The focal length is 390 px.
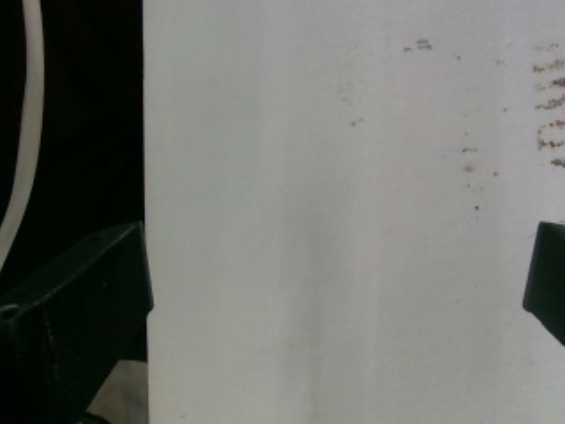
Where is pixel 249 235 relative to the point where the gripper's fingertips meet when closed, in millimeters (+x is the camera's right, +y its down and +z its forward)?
(-33, 7, 106)

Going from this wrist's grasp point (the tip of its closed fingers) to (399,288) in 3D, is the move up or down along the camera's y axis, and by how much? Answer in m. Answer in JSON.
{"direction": "down", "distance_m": 0.036}

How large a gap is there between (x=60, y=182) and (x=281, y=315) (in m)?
0.227

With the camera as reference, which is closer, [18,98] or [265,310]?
[265,310]

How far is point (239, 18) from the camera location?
0.223m

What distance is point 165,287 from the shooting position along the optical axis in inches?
8.67

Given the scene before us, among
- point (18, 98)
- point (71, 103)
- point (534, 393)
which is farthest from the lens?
point (71, 103)

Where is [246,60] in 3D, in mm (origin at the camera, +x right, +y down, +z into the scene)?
(-21, -87, 222)

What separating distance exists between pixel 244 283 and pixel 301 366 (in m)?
0.056

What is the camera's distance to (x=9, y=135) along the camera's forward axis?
1.000ft

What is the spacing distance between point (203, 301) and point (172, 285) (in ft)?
0.066

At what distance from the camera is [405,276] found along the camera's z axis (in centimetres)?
20.9

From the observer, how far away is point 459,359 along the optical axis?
20.5 cm

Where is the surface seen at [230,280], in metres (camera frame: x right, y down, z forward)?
(-0.029, 0.038, 0.217)

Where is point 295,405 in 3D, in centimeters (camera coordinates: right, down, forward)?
(0.7, 10.7, 21.2)

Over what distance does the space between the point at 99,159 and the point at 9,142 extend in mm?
63

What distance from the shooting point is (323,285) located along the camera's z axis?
0.699 ft

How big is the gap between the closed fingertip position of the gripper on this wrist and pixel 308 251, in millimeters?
104

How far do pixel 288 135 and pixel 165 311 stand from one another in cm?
12.2

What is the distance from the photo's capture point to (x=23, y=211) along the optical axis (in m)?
0.310

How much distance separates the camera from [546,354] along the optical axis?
0.201 metres

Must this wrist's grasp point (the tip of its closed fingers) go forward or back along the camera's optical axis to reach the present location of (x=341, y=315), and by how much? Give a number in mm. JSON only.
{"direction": "forward", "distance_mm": 100}

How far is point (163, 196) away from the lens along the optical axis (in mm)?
223

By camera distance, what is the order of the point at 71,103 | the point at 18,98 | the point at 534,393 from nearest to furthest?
the point at 534,393
the point at 18,98
the point at 71,103

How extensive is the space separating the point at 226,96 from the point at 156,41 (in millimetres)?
54

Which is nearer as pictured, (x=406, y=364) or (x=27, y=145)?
(x=406, y=364)

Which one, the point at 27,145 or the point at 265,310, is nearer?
the point at 265,310
